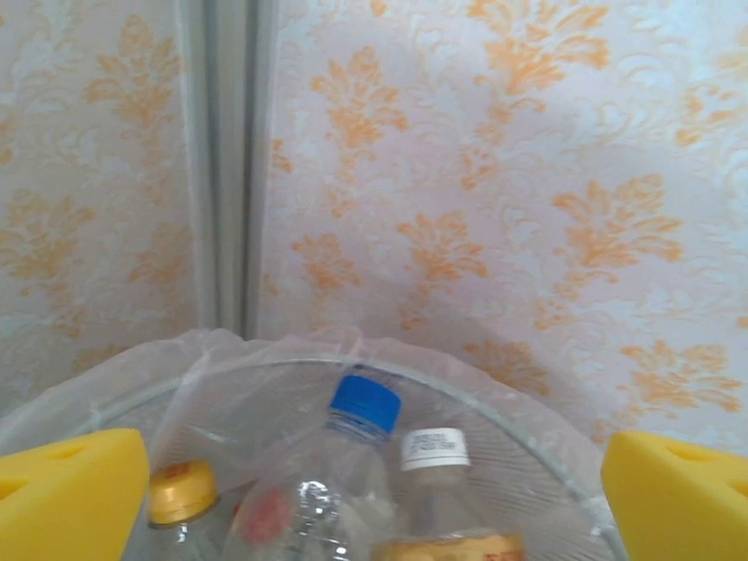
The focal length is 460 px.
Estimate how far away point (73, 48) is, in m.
0.190
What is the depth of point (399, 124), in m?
0.240
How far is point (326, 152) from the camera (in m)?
0.275
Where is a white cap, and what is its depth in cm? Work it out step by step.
Location: (427, 447)
Opposite edges: (402, 451), (464, 445)
Size in the image = √((464 - 402)² + (451 - 445)²) = 62 px
True size ≈ 2.8 cm
Distance = focal length × true size / size in the image = 460 × 2.8 / 62 = 20.8 cm
